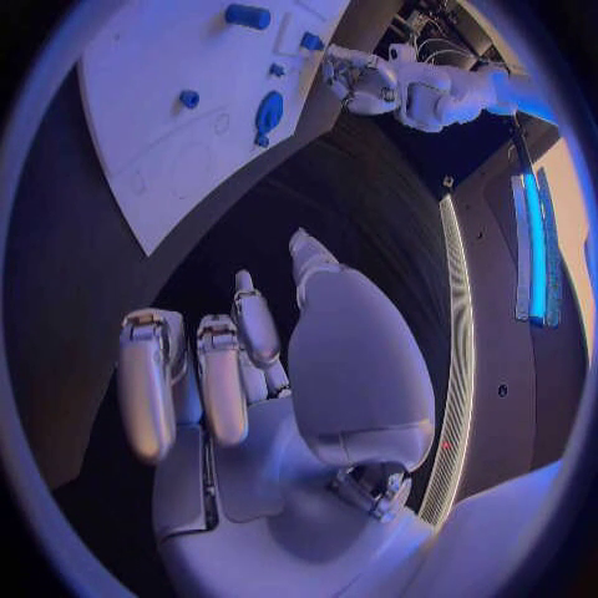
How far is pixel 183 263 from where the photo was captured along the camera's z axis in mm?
263

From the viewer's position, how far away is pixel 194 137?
13.0 centimetres

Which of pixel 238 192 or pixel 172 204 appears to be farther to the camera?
pixel 238 192

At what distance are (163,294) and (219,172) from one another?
7.47 inches

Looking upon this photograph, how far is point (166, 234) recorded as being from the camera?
17.8cm

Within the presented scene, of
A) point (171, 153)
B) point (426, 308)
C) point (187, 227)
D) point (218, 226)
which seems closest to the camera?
point (171, 153)

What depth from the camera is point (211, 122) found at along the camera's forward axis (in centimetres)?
13.6

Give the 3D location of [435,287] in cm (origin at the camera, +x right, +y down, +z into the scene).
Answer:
(133.3, -8.4, 126.7)

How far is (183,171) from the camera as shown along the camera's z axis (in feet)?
0.483

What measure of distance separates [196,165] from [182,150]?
0.111 ft

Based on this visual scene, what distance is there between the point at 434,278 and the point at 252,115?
69.87 inches

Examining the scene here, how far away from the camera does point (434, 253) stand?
1.390m

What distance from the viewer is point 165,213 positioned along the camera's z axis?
157 mm

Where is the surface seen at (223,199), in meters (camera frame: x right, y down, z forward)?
(-0.138, -0.152, 0.284)

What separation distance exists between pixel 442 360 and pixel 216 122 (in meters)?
1.897

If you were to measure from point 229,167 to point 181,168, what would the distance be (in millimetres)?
103

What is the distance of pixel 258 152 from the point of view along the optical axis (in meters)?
0.271

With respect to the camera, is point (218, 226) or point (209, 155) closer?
point (209, 155)

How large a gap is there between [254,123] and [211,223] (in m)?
0.167

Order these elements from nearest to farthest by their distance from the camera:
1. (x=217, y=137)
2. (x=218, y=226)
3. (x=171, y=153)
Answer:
(x=171, y=153)
(x=217, y=137)
(x=218, y=226)

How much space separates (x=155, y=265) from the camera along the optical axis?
0.196 metres

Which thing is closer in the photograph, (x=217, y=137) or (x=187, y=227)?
(x=217, y=137)

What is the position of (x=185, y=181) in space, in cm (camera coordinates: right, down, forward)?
(-13.5, -11.4, 15.9)
